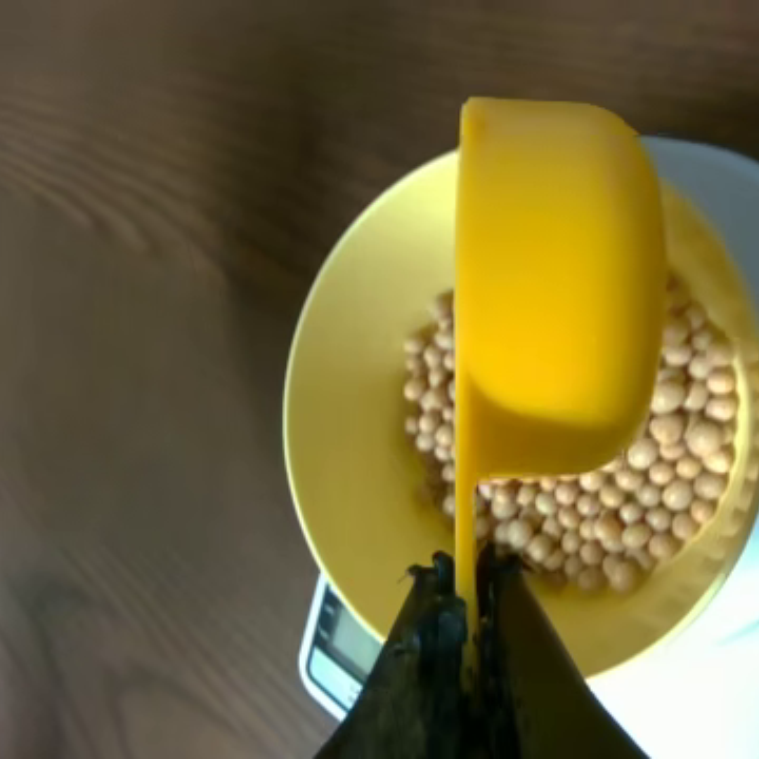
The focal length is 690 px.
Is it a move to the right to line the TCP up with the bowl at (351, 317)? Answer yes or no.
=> No.
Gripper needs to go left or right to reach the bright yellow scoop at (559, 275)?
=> I'm going with right.
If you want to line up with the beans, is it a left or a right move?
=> It's right for the beans.
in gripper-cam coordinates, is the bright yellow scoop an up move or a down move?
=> Up, in the image.
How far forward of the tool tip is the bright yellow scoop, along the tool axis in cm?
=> About 1.9 cm, forward only.
